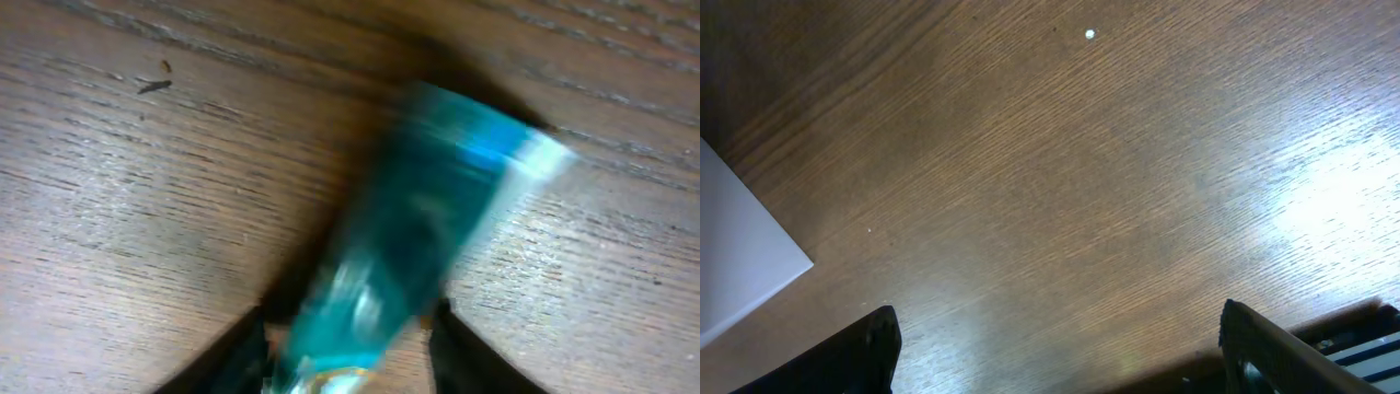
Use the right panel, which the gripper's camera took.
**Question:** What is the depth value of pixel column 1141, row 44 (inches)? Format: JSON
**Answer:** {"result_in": 8.4}

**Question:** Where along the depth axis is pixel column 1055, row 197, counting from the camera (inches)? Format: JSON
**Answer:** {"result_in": 9.9}

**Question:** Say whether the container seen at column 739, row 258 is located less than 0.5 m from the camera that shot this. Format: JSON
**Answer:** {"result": true}

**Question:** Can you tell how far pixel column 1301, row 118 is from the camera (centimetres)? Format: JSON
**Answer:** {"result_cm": 21.4}

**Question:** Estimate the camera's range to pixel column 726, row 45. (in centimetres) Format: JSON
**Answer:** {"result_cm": 25.3}

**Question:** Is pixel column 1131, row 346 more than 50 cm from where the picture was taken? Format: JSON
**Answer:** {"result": false}

